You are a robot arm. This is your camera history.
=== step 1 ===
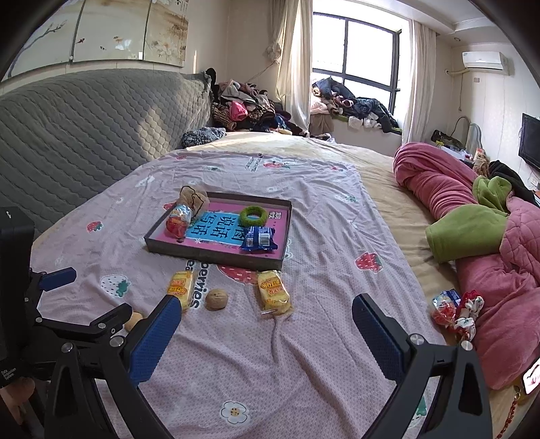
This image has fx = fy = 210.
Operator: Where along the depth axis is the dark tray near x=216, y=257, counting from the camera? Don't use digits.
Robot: fifteen inches
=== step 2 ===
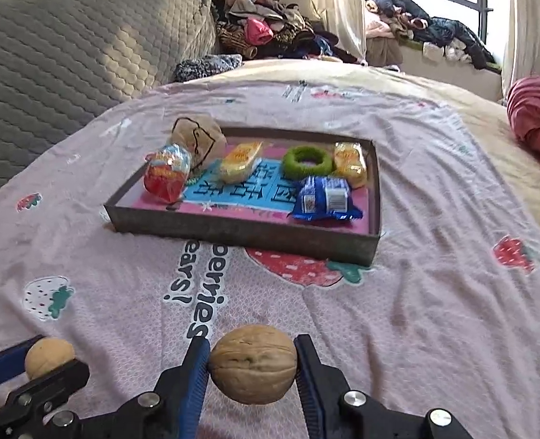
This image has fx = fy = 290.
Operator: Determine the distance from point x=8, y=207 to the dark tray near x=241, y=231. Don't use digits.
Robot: eighteen inches
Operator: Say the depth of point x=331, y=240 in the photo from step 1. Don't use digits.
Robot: eighteen inches
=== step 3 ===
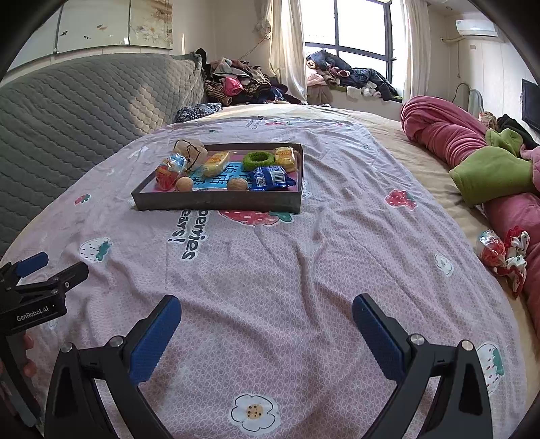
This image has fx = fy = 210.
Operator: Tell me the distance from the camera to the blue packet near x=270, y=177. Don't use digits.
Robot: thirteen inches
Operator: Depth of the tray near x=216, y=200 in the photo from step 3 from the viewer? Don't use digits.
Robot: twelve inches
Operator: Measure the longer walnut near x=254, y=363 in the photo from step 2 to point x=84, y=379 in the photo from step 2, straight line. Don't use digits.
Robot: four inches
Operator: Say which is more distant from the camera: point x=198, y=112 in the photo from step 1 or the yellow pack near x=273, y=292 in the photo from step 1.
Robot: point x=198, y=112 in the photo from step 1
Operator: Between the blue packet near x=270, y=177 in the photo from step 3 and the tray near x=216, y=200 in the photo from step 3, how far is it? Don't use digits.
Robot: four inches
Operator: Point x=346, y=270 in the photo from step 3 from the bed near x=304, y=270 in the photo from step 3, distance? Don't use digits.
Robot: two inches
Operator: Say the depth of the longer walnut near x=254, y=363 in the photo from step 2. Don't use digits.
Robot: four inches
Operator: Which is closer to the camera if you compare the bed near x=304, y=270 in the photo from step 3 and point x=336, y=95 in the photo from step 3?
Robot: the bed near x=304, y=270 in the photo from step 3
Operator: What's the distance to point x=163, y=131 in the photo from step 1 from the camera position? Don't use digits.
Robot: forty-one inches
